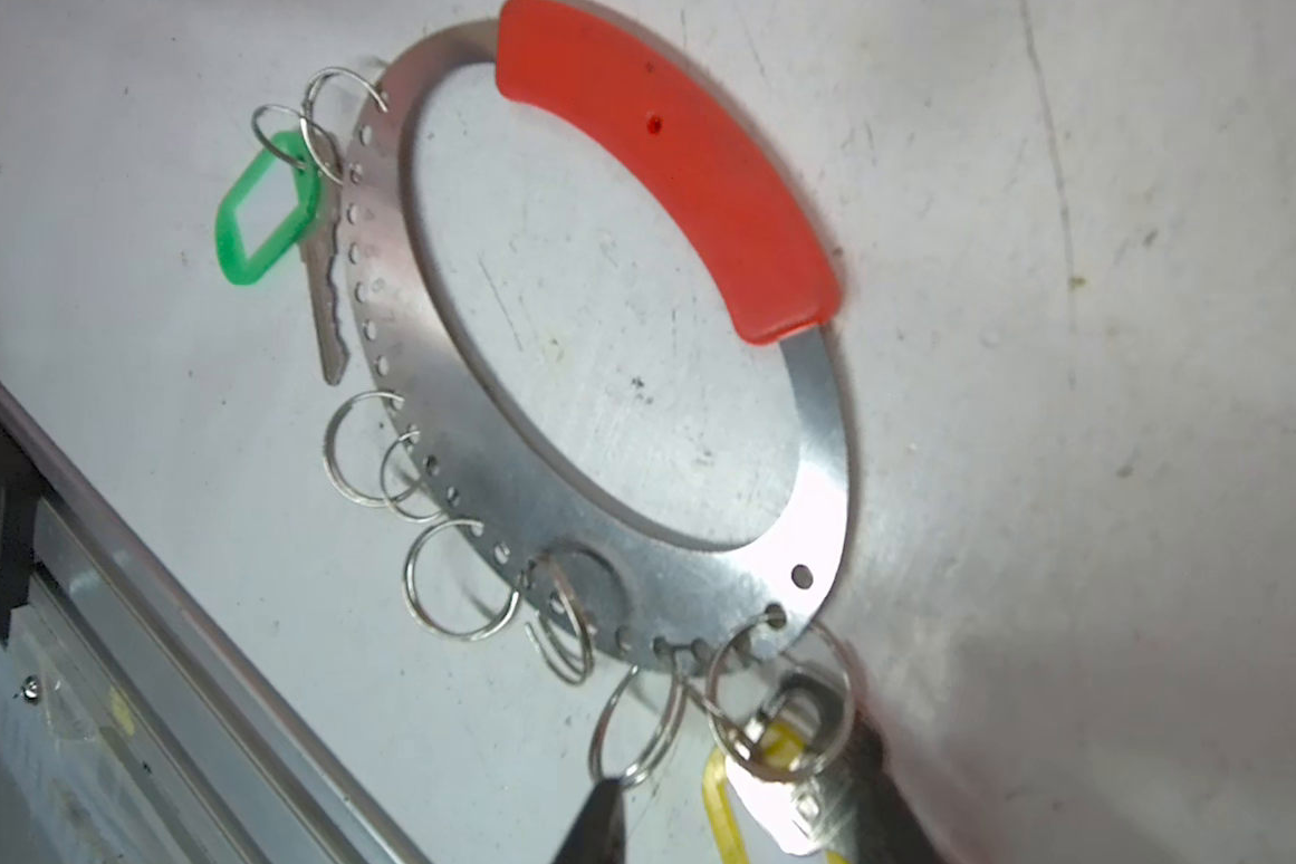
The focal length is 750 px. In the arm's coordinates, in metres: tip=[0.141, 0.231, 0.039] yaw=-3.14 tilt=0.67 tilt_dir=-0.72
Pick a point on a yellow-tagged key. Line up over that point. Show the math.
Yellow-tagged key: pixel (795, 767)
Where the gripper would land: (807, 727)
Offset right in the image ≈ -0.001 m
Offset up in the image ≈ -0.005 m
Image right, in the arm's axes = (cos(yaw), sin(yaw)) = (cos(-3.14), sin(-3.14)) = (-1.000, -0.002)
Image up, in the arm's axes = (-sin(yaw), cos(yaw)) = (0.002, -1.000)
Move = offset right × image right + offset up × image up = -0.001 × (-1.000, -0.002) + (-0.005) × (0.002, -1.000) = (0.001, 0.005) m
Goal = tip + move = (0.141, 0.231) + (0.001, 0.005) = (0.142, 0.236) m
Length of the move = √(0.001² + 0.005²) = 0.005 m
Lined up before the move (within 0.02 m)? 0.005 < 0.02, so yes
